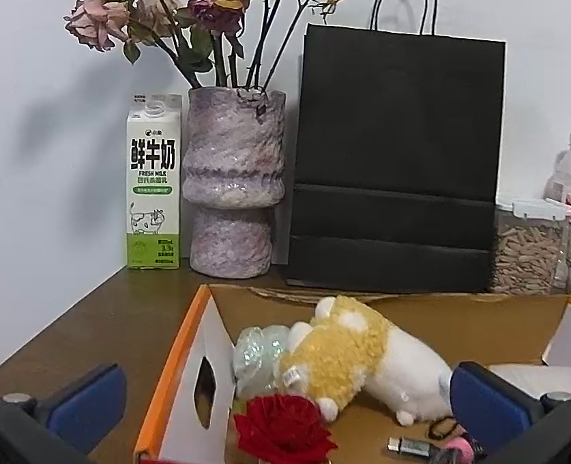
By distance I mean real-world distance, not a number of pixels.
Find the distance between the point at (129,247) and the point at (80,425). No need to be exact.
around 58 cm

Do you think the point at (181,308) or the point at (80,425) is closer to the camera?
the point at (80,425)

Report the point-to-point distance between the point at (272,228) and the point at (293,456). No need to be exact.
around 45 cm

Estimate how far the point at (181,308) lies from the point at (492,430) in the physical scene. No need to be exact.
around 48 cm

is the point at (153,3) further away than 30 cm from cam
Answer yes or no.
yes

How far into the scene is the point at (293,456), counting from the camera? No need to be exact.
around 26 cm

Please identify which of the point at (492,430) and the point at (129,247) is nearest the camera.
the point at (492,430)

